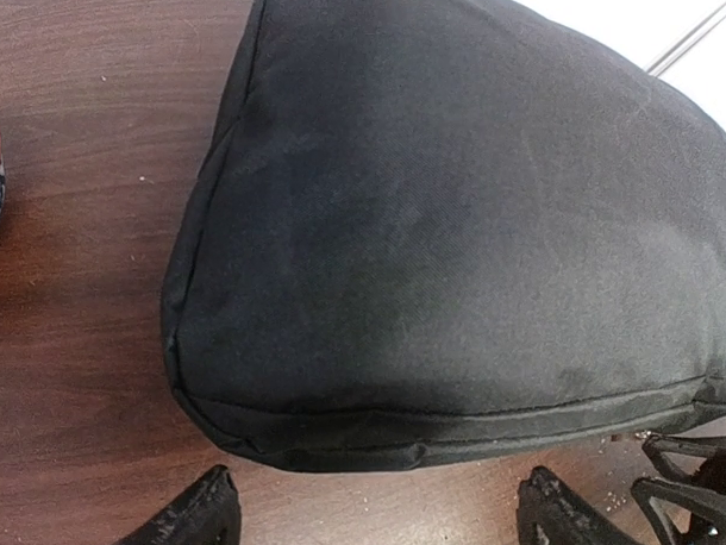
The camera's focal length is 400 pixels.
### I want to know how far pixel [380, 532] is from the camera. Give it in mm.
Roughly 197 mm.

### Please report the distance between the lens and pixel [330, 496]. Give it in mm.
About 198 mm.

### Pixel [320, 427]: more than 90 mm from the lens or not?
yes

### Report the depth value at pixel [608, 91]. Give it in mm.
It's about 144 mm away.

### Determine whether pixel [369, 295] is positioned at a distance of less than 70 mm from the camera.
no

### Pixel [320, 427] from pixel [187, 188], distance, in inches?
Best guess: 7.4 in.

